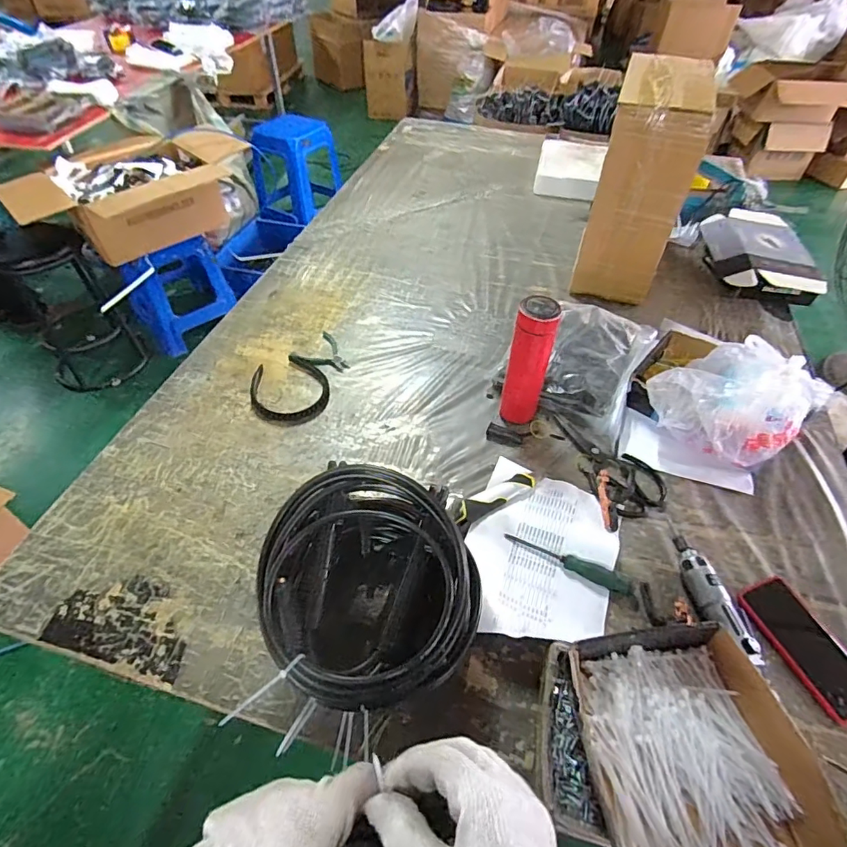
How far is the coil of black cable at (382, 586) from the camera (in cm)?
55.4
